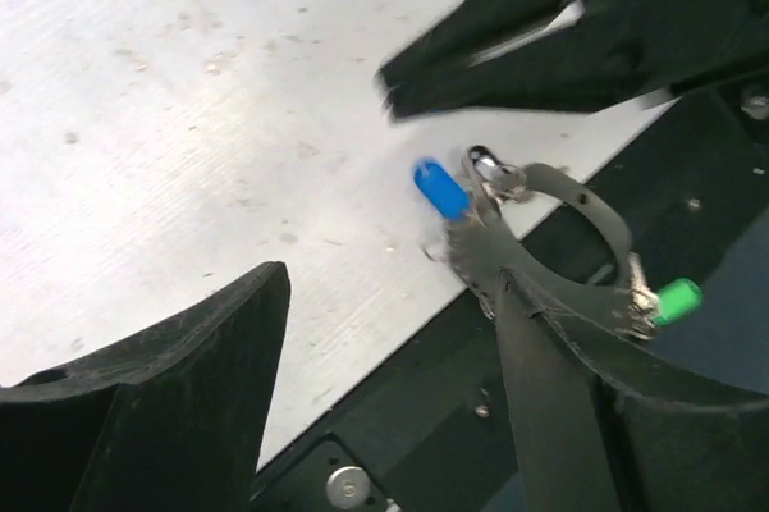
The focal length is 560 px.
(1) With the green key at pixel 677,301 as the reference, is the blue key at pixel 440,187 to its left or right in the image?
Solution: left
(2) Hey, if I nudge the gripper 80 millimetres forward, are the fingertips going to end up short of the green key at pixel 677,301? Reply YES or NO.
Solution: YES
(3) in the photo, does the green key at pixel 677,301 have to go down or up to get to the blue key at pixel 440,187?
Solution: up
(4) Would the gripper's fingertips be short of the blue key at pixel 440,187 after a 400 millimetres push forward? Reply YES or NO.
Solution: NO
